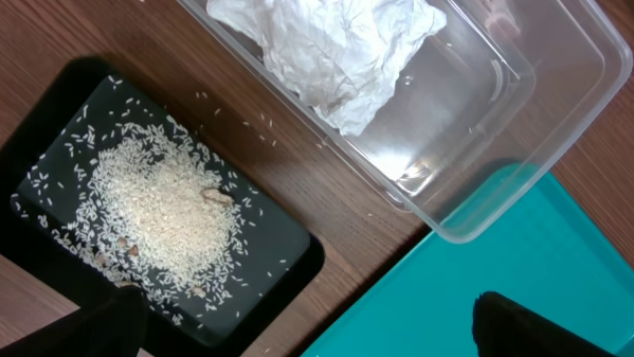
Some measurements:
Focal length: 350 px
What is the depth value of point 503,17? Reply in plain English. Point 503,17 sits about 12 in away.
Depth reading at point 317,247? Reply in plain English. About 14 in.
Measure how far point 100,61 and point 496,58 are from each other. Reply in plain English. roughly 14 in
I want to know how far point 317,247 is from point 503,17. Reply in plain English. That's roughly 11 in.
